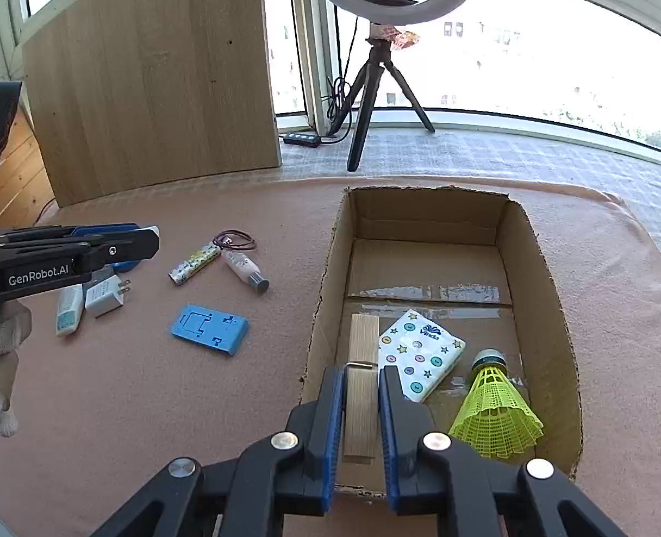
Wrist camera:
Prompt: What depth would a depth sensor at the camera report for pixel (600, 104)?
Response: 46 cm.

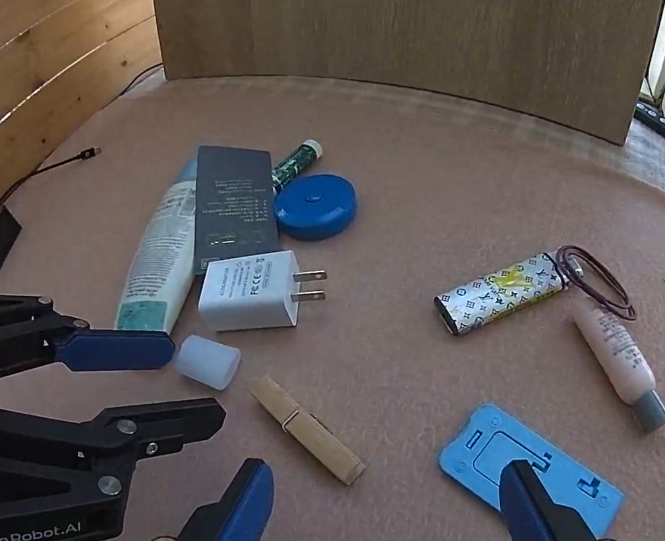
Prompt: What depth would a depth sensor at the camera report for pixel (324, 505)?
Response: 15 cm.

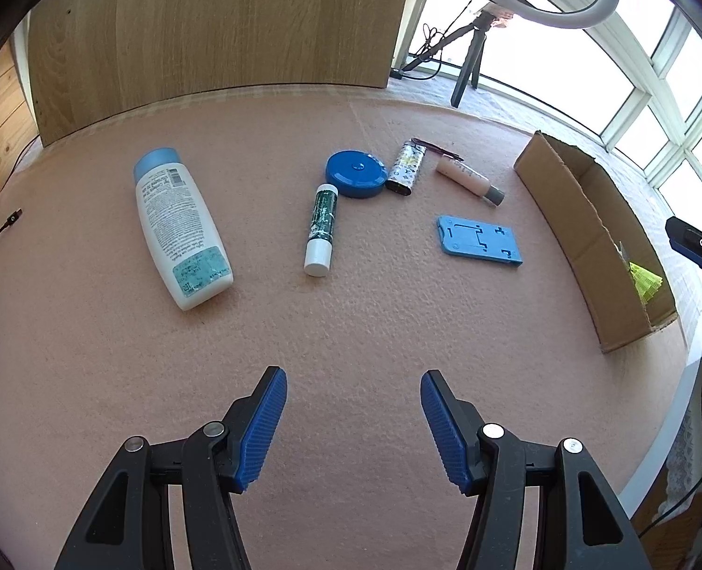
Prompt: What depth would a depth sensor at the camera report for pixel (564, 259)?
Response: 25 cm.

